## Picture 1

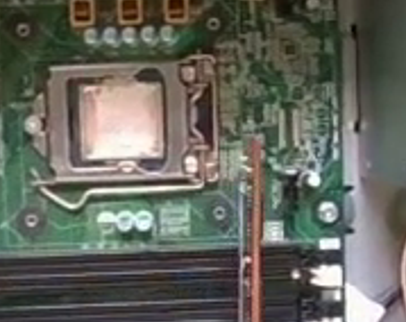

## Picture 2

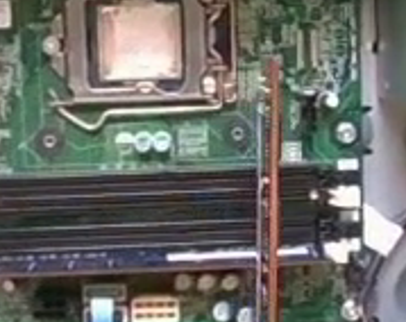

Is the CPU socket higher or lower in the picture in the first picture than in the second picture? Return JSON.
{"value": "lower"}
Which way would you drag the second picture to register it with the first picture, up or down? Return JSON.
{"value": "down"}
